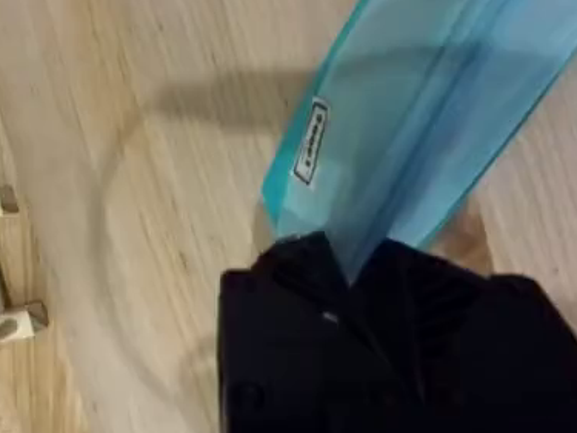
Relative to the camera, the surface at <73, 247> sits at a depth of 30 cm.
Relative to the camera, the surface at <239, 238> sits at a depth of 29 cm.
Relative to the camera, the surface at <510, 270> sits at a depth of 27 cm.
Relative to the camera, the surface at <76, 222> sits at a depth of 30 cm.
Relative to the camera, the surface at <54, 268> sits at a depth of 30 cm.
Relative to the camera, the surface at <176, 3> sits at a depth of 27 cm.
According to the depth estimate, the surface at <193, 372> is 30 cm from the camera.
